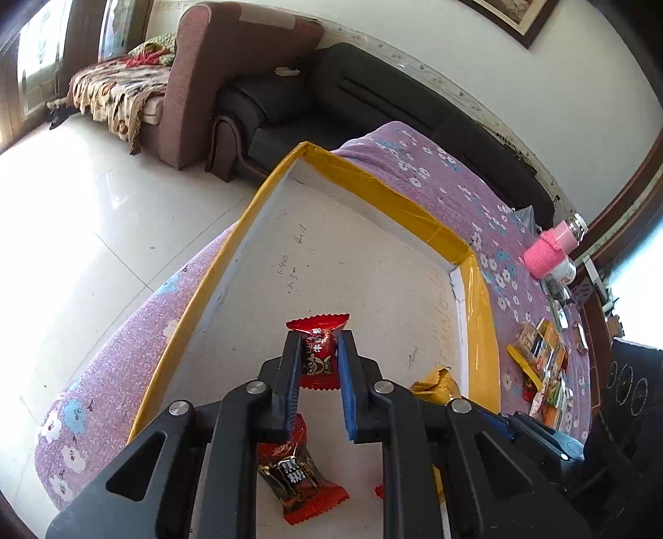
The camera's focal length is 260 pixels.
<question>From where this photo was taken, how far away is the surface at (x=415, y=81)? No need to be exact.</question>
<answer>1085 mm</answer>
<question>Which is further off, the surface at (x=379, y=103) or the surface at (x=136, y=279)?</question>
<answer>the surface at (x=379, y=103)</answer>
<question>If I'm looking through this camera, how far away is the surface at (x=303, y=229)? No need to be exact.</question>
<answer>200 mm</answer>
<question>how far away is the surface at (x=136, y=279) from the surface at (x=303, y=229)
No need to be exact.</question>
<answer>918 mm</answer>
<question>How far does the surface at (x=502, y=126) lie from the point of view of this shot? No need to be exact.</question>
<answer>1101 mm</answer>
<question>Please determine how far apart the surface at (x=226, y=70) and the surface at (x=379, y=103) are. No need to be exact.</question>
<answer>825 mm</answer>
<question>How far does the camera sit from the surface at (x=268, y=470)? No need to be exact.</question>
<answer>95 mm</answer>
